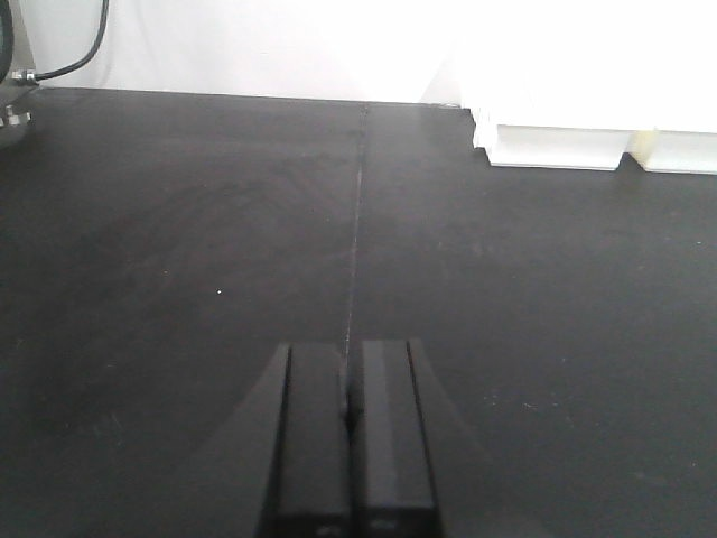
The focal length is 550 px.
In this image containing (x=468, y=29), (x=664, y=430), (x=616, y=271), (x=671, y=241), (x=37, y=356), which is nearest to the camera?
(x=664, y=430)

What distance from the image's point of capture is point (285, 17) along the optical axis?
714 millimetres

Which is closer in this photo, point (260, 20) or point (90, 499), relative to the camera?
point (90, 499)

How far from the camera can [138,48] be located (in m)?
0.746

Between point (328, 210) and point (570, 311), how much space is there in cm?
21.8

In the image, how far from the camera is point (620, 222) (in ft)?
1.620

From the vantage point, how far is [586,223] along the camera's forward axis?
0.490 m

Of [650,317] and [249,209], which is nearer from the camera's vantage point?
[650,317]

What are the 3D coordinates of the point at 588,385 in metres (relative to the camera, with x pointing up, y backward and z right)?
(-0.083, -0.332, 0.143)

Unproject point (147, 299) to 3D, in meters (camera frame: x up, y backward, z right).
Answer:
(-0.038, -0.384, -0.137)

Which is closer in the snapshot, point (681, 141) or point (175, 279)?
point (175, 279)

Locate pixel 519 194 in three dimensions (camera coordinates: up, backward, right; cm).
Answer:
(4.8, -53.4, 16.5)

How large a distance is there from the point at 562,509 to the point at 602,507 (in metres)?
0.020

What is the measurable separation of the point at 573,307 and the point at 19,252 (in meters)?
0.409

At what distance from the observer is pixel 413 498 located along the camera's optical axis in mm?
71

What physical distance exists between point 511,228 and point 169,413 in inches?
12.41

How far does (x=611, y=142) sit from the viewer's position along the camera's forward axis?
549 millimetres

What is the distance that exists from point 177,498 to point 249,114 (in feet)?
2.183

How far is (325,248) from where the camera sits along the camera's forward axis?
1.467ft

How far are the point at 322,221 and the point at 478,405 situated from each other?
221 millimetres

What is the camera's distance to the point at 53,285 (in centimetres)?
39.3

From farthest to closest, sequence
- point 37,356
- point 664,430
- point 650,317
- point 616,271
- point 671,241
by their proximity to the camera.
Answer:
point 671,241 > point 616,271 > point 650,317 > point 37,356 > point 664,430

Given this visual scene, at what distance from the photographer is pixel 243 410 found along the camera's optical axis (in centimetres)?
9.0
